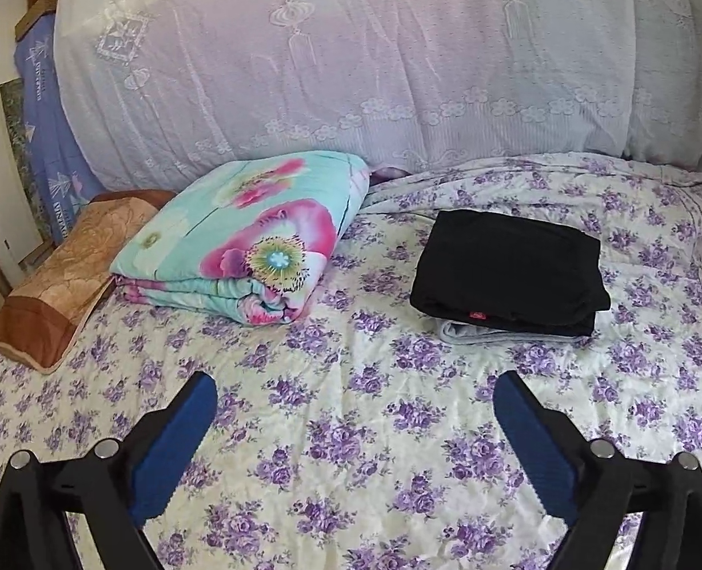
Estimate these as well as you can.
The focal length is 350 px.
**Kindly provide the distance between the black pants seen at column 511, row 272 and the surface at column 352, row 498.**
around 36.1cm

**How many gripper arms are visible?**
Two gripper arms are visible.

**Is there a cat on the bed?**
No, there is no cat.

**Camera-to-flowered bedspread seen at column 371, row 452 range?**
around 37.2cm

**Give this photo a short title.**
Folded Bedding on Floral Sheet

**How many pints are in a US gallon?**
There are eight pints in a US gallon.

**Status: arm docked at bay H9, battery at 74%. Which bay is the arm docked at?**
The arm is docked at bay H9.

